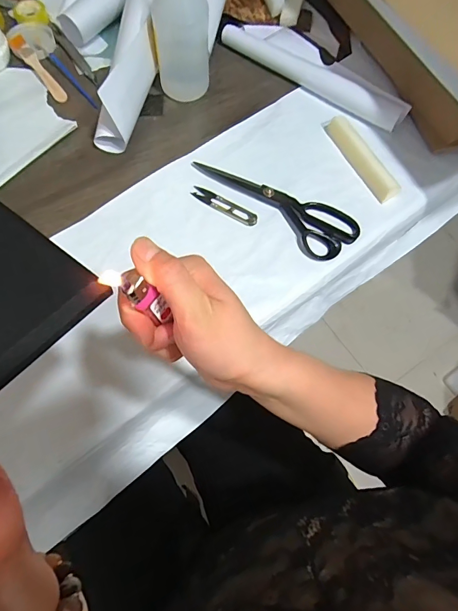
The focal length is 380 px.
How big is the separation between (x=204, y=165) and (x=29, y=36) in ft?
1.225

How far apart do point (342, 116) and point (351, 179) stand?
0.099 meters

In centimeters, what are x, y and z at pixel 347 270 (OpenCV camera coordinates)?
(17.0, -5.0, 54.3)

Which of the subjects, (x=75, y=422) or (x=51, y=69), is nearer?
(x=75, y=422)

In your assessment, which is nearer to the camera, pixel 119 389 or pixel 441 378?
pixel 119 389

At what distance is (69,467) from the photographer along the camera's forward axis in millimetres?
423

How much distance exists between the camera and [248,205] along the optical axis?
20.79 inches

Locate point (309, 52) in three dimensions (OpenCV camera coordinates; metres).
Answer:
(0.132, -0.415, 0.622)

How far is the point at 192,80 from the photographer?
57.3 centimetres

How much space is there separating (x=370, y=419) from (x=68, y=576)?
247 mm

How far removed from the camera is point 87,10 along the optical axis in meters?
0.579

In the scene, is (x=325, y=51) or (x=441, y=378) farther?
(x=441, y=378)

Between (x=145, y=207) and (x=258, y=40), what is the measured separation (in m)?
0.363

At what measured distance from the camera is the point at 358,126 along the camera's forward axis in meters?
0.574

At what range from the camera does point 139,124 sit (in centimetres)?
57.8

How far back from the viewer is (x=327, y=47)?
661mm

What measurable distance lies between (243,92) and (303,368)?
52.5cm

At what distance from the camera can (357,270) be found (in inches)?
22.09

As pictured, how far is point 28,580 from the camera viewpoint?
0.201 m

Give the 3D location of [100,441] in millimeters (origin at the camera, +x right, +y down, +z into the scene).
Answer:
(-147, 154, 431)

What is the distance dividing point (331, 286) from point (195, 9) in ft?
1.333

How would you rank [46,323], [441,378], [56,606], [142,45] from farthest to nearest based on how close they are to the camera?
[441,378], [142,45], [56,606], [46,323]

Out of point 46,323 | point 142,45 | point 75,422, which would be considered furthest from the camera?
point 142,45
